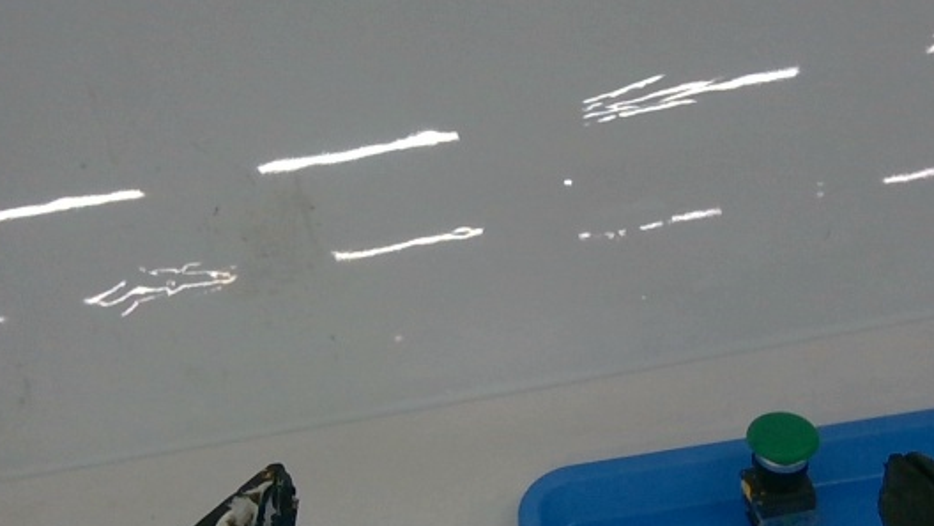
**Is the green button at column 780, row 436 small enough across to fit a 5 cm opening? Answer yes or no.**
Yes

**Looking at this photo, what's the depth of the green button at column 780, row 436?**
392 mm

